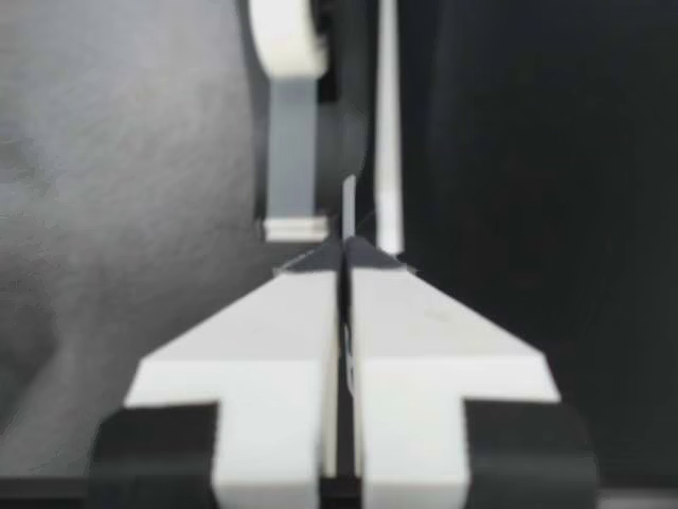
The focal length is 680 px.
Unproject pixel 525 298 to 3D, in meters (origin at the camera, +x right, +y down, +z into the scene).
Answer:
(0.088, 0.016, 0.312)

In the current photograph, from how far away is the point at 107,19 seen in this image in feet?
1.08

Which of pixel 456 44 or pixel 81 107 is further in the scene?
pixel 81 107

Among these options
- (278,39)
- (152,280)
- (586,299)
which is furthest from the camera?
(152,280)

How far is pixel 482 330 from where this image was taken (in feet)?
0.25

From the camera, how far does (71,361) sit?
1.232 ft

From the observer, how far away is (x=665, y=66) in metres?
0.28

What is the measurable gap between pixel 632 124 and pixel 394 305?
24.1 centimetres

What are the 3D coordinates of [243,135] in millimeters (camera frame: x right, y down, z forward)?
(-45, -62, 325)

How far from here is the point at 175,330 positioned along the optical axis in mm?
358

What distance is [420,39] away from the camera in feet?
0.97

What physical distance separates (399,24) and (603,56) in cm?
8.7

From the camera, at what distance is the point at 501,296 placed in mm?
315

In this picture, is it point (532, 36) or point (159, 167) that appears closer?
point (532, 36)

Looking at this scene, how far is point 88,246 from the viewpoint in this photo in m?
0.36

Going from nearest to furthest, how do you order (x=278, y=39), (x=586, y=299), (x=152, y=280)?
(x=278, y=39) < (x=586, y=299) < (x=152, y=280)

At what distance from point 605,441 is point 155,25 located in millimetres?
291

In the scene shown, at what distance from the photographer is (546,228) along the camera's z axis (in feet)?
1.00

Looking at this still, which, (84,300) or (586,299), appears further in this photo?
(84,300)

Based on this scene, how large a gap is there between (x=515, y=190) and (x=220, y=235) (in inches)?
5.69

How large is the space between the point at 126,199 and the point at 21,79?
0.08 meters

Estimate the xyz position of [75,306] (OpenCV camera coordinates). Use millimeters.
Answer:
(-142, 23, 368)

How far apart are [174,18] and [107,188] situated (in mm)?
92
